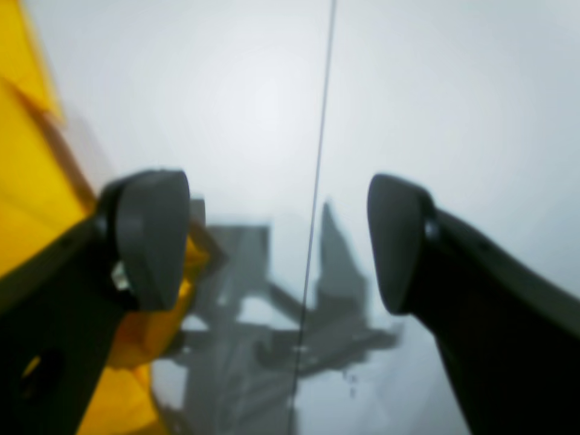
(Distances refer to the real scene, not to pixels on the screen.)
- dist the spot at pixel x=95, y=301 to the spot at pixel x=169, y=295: 20 mm
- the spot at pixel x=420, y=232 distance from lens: 76 mm
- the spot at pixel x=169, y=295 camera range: 89 mm
